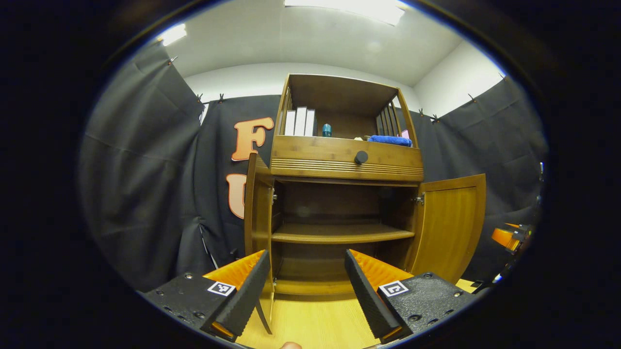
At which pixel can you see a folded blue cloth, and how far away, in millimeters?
(389,140), 539 millimeters

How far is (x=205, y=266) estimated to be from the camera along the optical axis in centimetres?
69.3

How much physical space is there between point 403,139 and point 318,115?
599mm

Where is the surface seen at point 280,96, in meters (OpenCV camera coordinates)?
(-0.228, -0.708, 1.039)

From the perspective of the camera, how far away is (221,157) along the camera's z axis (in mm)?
907

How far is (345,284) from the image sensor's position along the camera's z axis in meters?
0.512

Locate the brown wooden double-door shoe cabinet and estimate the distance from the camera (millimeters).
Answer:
(340, 213), 784 millimeters

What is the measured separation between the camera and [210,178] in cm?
87.5

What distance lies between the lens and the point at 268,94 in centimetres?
114.7

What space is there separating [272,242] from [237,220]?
0.520 m

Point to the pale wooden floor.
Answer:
(315, 320)

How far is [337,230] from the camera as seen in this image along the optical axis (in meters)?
0.617

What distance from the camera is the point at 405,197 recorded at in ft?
1.873

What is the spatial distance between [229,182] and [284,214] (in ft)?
1.394

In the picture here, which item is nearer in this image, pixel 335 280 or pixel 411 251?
pixel 411 251

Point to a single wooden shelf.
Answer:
(340, 235)

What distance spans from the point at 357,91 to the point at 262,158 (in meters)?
0.720

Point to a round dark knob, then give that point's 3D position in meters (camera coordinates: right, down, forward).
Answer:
[361, 156], at (0.158, -0.069, 0.454)

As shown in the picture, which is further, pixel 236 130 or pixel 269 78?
pixel 269 78

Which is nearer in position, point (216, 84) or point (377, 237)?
point (377, 237)

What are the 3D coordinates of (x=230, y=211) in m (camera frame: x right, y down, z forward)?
(-0.503, 0.253, 0.877)

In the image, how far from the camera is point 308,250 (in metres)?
0.776
